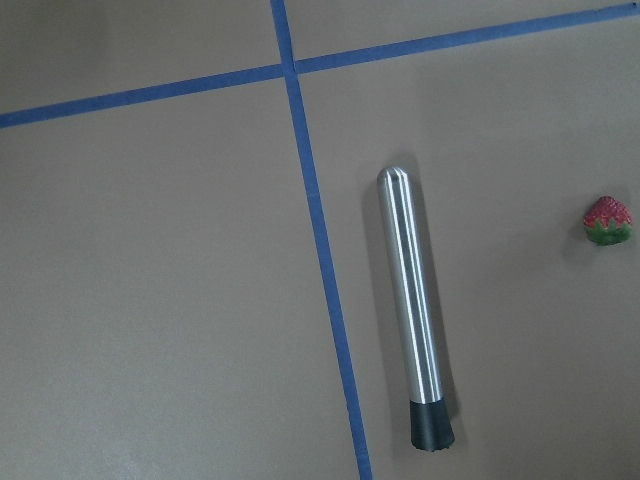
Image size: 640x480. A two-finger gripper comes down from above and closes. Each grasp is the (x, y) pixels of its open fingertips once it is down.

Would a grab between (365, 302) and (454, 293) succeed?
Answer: Yes

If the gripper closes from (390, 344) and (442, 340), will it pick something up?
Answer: Yes

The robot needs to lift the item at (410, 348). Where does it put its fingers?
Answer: [[380, 312], [441, 300]]

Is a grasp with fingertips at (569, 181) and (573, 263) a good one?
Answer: No

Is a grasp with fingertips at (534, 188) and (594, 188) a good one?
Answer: No

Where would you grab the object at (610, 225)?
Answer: [[566, 237], [633, 206]]

